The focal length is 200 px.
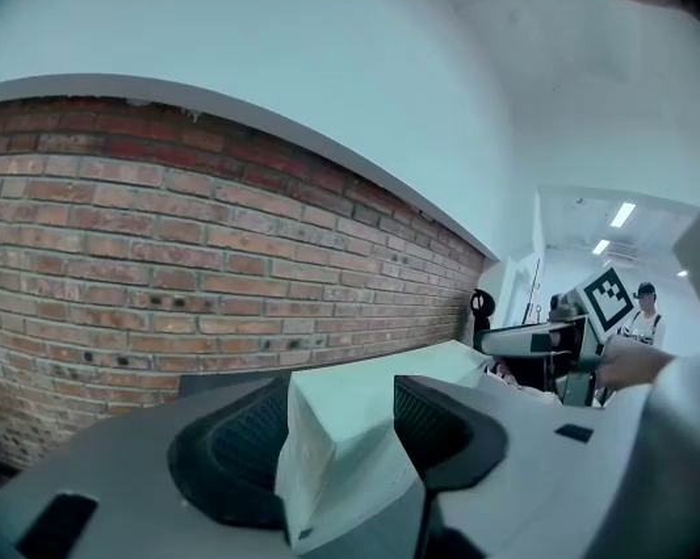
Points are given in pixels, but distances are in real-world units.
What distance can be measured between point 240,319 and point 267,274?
14.7 centimetres

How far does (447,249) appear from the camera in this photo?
107.0 centimetres

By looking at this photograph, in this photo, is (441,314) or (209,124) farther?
(441,314)

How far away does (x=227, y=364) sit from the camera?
0.499m

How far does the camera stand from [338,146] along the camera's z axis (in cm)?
44.1

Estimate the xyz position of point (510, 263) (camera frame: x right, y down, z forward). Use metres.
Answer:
(1.336, -0.137, 1.394)

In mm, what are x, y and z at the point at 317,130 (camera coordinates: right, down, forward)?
(-74, -341, 386)

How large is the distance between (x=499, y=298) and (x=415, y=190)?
1329 mm

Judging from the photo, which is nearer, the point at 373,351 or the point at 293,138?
the point at 293,138

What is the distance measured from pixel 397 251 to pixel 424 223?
9.05 inches

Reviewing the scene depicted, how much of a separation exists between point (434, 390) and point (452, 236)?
119.4 cm

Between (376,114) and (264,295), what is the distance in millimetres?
608

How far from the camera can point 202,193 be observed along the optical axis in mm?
387

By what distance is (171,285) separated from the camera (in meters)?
0.384

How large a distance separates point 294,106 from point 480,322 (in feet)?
4.577

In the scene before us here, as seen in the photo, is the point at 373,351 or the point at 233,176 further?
the point at 373,351

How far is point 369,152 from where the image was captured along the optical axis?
1.576ft

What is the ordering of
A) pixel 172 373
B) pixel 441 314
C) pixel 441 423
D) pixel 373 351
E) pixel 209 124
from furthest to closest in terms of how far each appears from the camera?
pixel 441 314 → pixel 373 351 → pixel 172 373 → pixel 209 124 → pixel 441 423

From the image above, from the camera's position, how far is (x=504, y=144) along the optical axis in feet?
3.770

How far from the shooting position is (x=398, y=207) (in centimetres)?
77.5

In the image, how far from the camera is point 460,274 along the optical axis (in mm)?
1240

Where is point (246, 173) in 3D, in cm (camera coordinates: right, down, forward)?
(-26.4, -27.2, 43.6)

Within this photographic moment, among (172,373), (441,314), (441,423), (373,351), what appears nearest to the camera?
(441,423)
